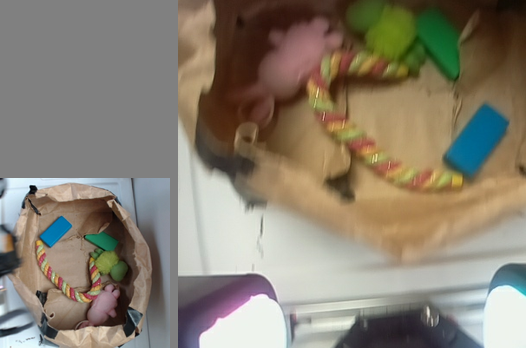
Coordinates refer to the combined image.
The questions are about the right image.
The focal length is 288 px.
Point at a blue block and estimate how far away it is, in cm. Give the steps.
Location: (476, 139)
Edge pixels: (456, 168), (498, 112)
Size in the image = √((498 - 456)² + (168 - 112)²) = 70 px
Actual size ≈ 6.5 cm
Distance from the camera = focal length × actual size / size in the image = 288 × 6.5 / 70 = 26.7 cm
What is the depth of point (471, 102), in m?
0.27
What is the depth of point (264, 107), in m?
0.25
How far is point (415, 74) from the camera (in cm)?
27.4
